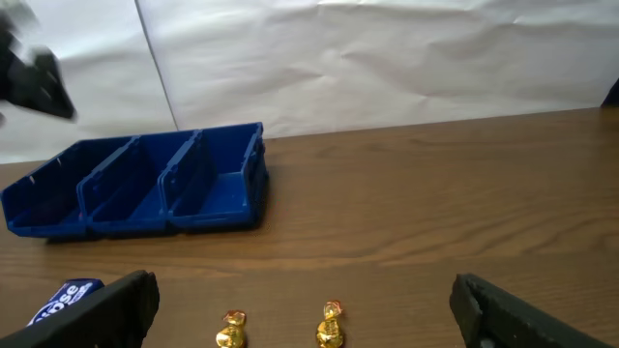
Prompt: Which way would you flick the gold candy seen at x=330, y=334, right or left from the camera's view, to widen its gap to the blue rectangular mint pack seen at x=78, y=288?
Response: Right

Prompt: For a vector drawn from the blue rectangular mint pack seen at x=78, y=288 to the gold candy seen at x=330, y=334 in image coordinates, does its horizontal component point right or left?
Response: Right

